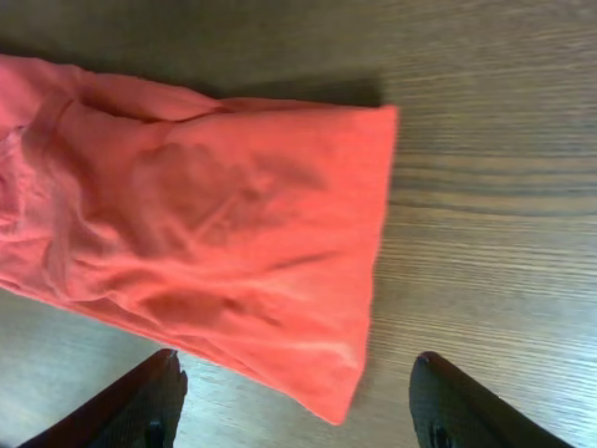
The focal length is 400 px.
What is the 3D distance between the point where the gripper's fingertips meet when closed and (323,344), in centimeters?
14.1

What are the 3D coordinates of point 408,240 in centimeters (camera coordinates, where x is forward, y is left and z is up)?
(22.5, -6.1, -0.9)

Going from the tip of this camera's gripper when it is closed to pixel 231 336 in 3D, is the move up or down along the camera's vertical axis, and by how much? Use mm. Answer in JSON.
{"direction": "down", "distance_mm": 36}

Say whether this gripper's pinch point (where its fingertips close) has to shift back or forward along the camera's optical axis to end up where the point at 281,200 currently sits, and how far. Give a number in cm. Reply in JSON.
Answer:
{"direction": "forward", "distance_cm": 11.7}

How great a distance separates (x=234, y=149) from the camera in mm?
231

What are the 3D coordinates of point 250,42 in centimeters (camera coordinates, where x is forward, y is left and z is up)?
(24.1, 2.9, 10.9)

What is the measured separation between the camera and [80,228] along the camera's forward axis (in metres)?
0.276

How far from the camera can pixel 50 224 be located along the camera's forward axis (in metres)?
0.317

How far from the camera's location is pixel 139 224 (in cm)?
24.9

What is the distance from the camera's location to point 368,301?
21.9 centimetres

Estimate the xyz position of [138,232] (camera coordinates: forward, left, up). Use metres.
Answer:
(0.249, 0.099, -0.005)

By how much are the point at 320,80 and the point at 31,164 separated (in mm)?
209

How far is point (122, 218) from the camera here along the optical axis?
9.94 inches

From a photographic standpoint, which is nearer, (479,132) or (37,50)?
(479,132)

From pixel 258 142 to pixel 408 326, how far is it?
13.6 centimetres

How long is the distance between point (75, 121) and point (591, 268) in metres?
0.311

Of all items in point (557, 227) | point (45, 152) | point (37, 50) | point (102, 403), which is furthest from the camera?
point (37, 50)

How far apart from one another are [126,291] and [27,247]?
0.470 ft

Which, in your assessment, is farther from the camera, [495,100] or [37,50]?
[37,50]

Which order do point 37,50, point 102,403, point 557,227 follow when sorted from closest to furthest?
point 102,403, point 557,227, point 37,50

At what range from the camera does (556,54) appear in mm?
180

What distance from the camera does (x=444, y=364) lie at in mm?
83

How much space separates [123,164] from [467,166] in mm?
207

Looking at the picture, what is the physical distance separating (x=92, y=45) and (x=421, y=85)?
23.9cm

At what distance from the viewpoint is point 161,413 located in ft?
0.269

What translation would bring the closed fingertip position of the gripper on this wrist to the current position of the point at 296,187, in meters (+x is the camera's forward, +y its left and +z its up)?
(0.115, 0.000, 0.054)

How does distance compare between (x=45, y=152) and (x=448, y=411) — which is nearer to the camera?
(x=448, y=411)
